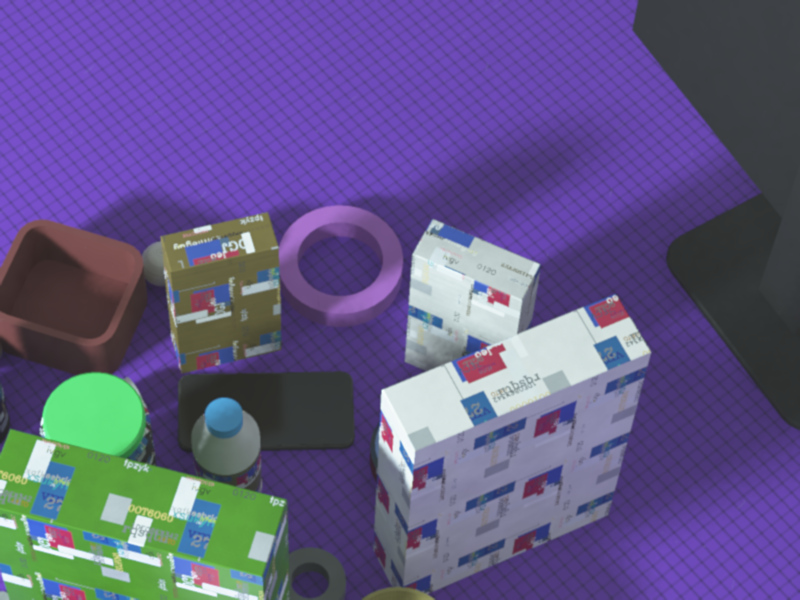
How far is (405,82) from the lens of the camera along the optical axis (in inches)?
86.33

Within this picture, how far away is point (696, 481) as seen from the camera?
6.555 ft

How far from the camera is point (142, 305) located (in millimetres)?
2050

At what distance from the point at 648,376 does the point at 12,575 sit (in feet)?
1.957

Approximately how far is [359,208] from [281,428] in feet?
0.731

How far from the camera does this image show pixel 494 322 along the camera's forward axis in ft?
6.288

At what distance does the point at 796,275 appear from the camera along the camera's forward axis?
2003 millimetres

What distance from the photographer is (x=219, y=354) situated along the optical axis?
2.022m

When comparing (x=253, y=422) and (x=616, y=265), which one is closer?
(x=253, y=422)

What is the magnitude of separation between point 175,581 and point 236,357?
37.2 centimetres

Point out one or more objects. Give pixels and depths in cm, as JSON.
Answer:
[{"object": "bottle", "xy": [227, 446], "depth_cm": 187.8}]

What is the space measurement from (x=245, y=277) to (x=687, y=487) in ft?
1.375

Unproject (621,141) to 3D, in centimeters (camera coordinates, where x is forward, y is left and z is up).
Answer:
(216.8, -20.5, 14.7)

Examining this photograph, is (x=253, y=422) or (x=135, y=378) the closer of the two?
(x=253, y=422)

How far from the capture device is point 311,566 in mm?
1937

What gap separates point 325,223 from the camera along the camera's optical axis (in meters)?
2.085

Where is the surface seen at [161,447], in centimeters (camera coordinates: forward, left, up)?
(199.8, 20.4, -12.6)
